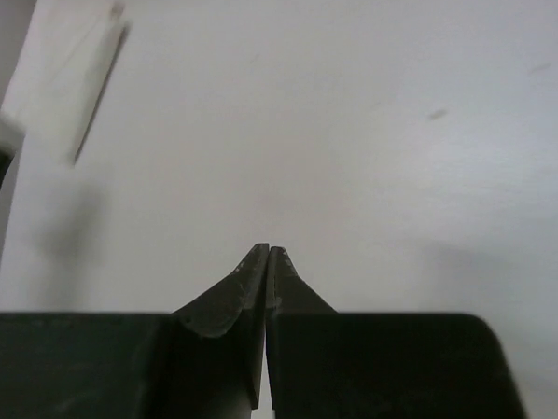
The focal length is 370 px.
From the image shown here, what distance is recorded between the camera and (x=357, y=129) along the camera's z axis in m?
0.33

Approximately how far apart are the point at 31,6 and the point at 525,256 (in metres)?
0.88

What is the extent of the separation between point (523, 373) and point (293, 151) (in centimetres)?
25.9

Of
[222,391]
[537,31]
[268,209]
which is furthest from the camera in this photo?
[268,209]

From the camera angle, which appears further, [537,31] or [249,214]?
[249,214]

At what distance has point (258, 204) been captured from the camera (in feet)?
1.25

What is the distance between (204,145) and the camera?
42.9 cm

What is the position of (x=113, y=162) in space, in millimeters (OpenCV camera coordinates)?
(-237, -67, 524)

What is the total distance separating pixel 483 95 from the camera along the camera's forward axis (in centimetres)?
27.6

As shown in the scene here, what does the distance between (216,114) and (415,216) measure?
0.25 meters

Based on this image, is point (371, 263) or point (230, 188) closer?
point (371, 263)

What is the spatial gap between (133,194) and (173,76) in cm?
16.2

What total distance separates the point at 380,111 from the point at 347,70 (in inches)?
2.13

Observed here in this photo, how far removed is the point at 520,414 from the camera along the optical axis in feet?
0.10

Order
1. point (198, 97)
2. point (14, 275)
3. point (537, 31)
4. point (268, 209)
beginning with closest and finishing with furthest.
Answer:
point (537, 31) < point (268, 209) < point (198, 97) < point (14, 275)

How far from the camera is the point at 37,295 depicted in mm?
603

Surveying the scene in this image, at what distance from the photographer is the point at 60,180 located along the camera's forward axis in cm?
59.9

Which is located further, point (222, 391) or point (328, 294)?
point (328, 294)

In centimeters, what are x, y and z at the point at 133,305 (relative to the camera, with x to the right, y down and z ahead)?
(-18.7, 12.4, 47.0)

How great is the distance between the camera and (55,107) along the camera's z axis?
604 millimetres

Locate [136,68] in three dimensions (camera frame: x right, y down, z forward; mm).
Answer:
(-199, -197, 514)

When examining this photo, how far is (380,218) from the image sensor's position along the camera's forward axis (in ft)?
1.02

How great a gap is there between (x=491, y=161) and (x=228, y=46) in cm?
30.8
